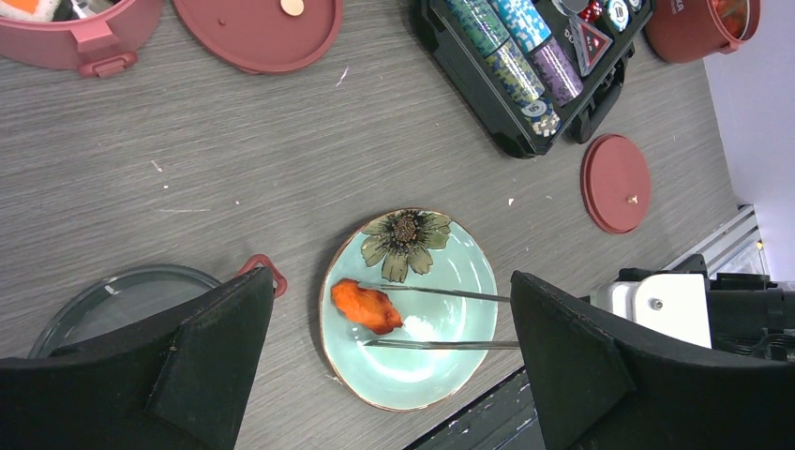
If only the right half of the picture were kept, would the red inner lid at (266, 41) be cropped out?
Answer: yes
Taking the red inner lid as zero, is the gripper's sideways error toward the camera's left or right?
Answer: right
